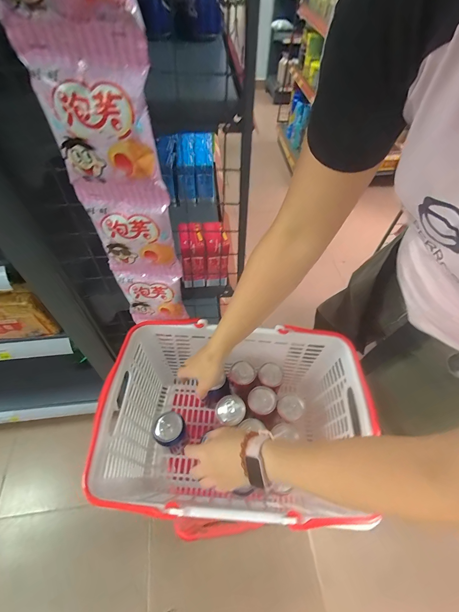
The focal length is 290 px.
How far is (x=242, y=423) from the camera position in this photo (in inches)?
20.92

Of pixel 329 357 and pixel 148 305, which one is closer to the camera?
pixel 148 305

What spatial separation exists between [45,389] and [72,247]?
0.793 metres

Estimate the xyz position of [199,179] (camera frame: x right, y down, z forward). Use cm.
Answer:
(-7.2, -30.4, 69.3)

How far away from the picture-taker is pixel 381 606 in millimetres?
862

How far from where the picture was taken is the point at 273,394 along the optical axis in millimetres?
563

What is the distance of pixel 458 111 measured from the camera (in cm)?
19.4

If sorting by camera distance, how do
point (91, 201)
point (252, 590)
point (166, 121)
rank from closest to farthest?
point (166, 121) < point (91, 201) < point (252, 590)

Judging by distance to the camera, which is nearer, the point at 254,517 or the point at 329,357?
the point at 254,517

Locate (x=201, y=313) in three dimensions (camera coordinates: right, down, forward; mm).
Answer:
(-61, 17, 638)

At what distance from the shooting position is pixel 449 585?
0.876m

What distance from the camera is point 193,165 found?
0.666 metres

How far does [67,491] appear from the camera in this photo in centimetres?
101.9

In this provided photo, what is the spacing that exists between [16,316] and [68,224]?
345mm

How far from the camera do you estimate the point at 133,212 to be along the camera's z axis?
372 millimetres

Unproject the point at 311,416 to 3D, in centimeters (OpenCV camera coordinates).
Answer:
(19.0, 25.7, 66.9)

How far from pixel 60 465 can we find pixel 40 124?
1.182 meters

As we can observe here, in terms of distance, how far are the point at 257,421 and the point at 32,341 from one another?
57.5 cm

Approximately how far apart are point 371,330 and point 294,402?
9.16 inches

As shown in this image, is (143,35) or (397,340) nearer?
(143,35)

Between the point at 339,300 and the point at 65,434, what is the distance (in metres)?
1.062

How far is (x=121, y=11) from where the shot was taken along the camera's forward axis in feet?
0.731

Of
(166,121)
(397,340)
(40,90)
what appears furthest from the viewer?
(397,340)
